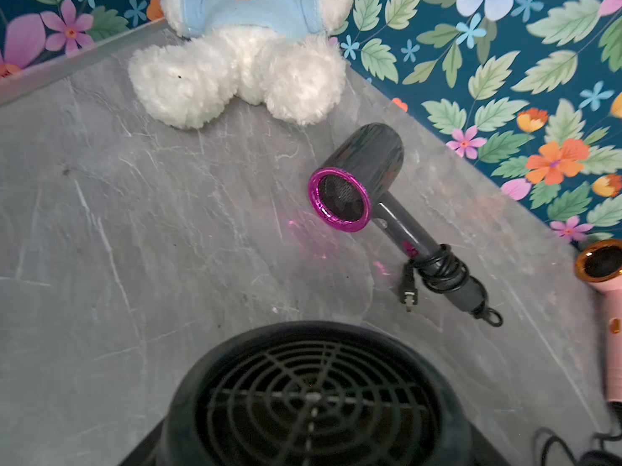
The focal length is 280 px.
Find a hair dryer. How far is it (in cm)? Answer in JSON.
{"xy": [351, 163], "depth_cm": 28.0}
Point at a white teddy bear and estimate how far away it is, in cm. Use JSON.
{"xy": [258, 52], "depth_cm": 27.0}
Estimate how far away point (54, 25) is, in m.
0.31
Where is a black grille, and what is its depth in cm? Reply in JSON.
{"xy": [339, 196], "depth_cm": 31.2}
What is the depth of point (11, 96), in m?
0.25
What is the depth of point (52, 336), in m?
0.20
